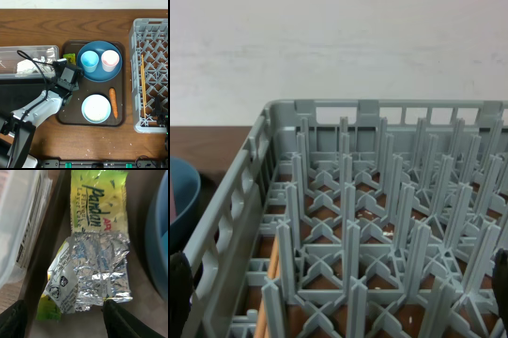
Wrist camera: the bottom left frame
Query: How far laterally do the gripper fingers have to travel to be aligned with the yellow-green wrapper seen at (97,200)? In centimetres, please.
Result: Maybe 3.4 cm to the right.
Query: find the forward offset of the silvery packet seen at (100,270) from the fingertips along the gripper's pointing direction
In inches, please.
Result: 1.6 in more.
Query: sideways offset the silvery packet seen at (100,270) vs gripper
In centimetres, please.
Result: It's 3.3 cm to the right.
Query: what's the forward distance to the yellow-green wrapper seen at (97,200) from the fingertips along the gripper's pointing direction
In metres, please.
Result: I'd say 0.085 m.
